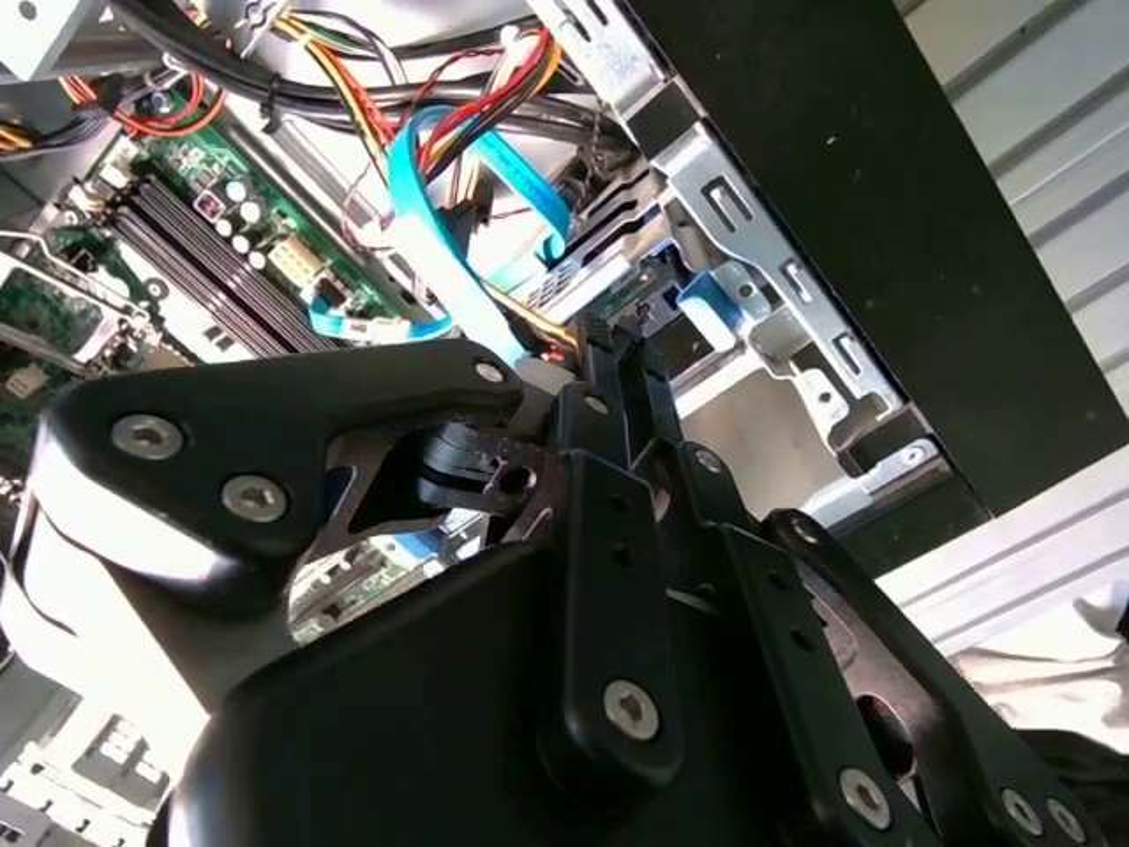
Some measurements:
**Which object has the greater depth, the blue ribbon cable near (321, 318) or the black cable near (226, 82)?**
The blue ribbon cable, it's more distant.

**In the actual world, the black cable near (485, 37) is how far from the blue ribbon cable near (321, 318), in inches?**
About 5.0 inches, straight-line.

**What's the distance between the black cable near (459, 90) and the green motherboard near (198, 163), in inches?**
I get 5.3 inches.

